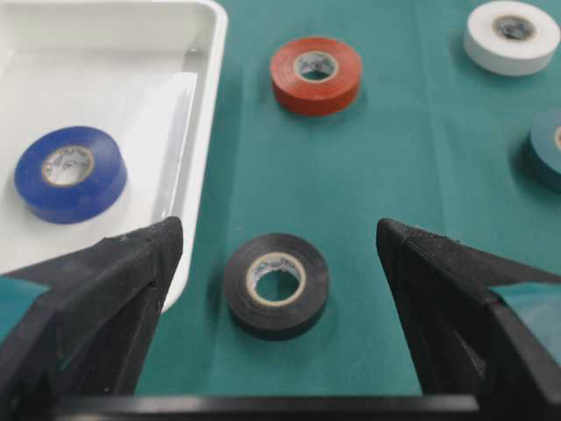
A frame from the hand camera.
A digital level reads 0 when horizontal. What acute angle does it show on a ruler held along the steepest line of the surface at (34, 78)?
About 1°.

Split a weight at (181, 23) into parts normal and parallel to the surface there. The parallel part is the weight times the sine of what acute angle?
About 85°.

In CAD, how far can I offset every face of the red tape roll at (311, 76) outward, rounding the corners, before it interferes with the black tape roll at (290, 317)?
About 12.3 cm.

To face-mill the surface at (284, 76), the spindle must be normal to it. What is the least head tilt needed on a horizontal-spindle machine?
About 86°.

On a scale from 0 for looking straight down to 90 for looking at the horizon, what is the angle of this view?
About 34°.

